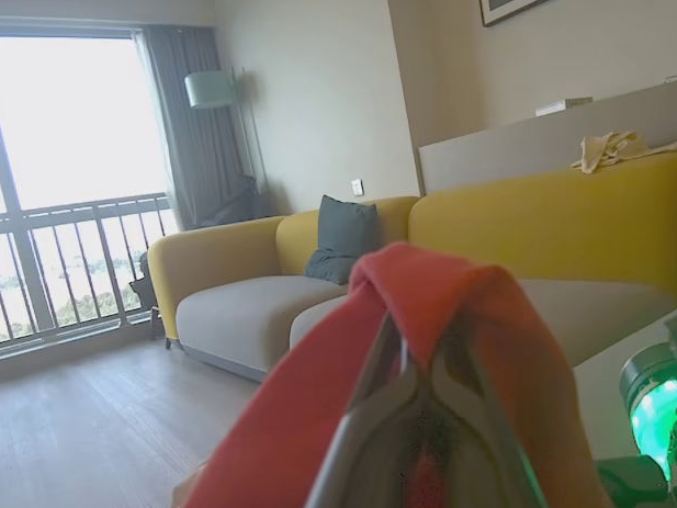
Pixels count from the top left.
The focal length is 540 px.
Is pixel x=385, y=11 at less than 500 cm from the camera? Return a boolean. true
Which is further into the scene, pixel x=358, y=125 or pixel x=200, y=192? pixel x=200, y=192
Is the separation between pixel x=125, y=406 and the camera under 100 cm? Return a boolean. false
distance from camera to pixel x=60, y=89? approximately 364 cm
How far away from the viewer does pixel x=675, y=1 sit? approximately 162 cm
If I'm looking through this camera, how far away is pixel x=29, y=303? approximately 350 cm
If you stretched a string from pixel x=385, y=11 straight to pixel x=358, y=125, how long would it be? approximately 57 cm
